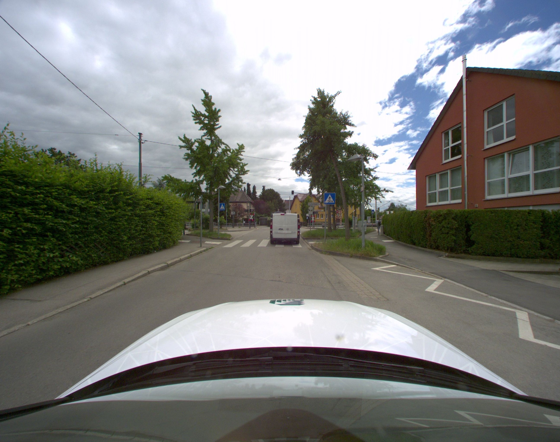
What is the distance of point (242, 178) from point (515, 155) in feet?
62.6

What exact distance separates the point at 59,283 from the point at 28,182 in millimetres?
2409

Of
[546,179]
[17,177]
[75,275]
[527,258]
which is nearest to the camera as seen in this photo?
[17,177]

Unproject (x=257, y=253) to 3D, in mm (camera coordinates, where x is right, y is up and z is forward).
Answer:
(-1159, -1489, 9271)

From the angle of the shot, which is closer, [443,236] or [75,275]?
[75,275]

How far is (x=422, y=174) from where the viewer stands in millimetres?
15992

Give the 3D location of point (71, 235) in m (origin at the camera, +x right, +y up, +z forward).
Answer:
(-5.76, -0.42, 5.69)

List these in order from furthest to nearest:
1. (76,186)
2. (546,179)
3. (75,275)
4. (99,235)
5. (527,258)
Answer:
(546,179) > (527,258) > (99,235) > (76,186) > (75,275)

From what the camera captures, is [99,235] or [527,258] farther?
[527,258]

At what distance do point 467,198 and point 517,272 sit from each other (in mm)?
7085

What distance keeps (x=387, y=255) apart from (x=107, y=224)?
392 inches

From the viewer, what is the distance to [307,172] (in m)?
11.2

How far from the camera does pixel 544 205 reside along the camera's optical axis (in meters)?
8.90

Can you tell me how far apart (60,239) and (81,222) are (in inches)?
31.8

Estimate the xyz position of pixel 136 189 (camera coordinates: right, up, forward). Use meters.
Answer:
(-5.72, 1.17, 8.13)

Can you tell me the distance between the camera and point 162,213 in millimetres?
10003

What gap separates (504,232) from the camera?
7.98m

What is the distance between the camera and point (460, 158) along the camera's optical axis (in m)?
12.8

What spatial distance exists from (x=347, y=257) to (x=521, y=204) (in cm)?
875

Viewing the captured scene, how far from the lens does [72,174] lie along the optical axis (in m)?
6.07

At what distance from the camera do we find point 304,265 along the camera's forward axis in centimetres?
705

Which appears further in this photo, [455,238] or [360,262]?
[455,238]

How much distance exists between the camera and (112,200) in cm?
693
